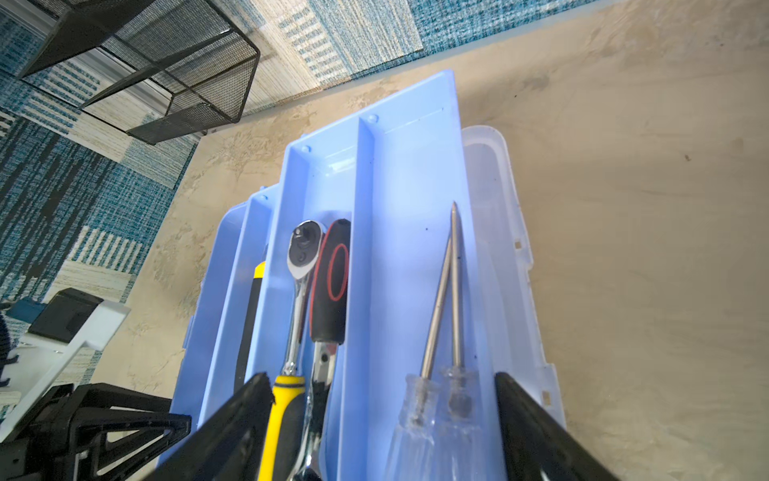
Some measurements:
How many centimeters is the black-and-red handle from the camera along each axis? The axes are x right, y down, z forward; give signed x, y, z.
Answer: (-2.8, 1.7, 16.2)
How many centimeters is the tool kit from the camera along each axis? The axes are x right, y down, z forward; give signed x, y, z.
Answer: (-0.8, 3.0, 16.0)
